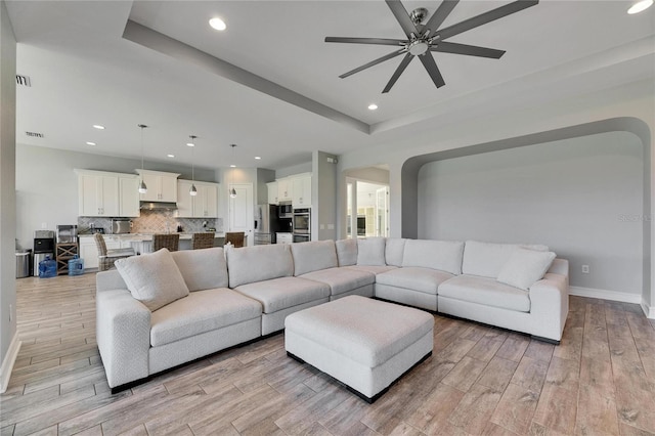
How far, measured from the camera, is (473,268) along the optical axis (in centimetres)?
356

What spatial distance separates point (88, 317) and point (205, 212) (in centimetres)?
488

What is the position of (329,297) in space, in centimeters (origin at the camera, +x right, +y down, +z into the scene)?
(2, 93, 318)

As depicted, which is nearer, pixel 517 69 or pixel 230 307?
pixel 230 307

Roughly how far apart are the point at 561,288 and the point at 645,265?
192cm

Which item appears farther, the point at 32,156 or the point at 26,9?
the point at 32,156

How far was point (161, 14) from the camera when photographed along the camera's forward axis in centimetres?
226

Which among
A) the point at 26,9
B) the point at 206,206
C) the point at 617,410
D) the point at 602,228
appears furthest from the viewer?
the point at 206,206

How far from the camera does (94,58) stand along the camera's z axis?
2.57 metres

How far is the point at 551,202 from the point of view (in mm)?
4270

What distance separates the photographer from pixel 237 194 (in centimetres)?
798

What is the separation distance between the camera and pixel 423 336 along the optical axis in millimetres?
2125

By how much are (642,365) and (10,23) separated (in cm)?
557

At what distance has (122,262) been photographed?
2.24 meters

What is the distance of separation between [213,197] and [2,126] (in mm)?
6128

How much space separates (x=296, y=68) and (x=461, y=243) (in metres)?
3.15

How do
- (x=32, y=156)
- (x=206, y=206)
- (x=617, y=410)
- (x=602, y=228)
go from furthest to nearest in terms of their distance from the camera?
(x=206, y=206)
(x=32, y=156)
(x=602, y=228)
(x=617, y=410)

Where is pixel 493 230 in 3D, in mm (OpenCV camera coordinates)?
(2958, 228, 4816)

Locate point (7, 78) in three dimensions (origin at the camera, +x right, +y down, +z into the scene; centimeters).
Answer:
(-245, -107, 207)

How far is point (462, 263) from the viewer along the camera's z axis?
3.71 meters

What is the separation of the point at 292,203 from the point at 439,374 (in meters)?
5.64

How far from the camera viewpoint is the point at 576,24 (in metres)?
2.41
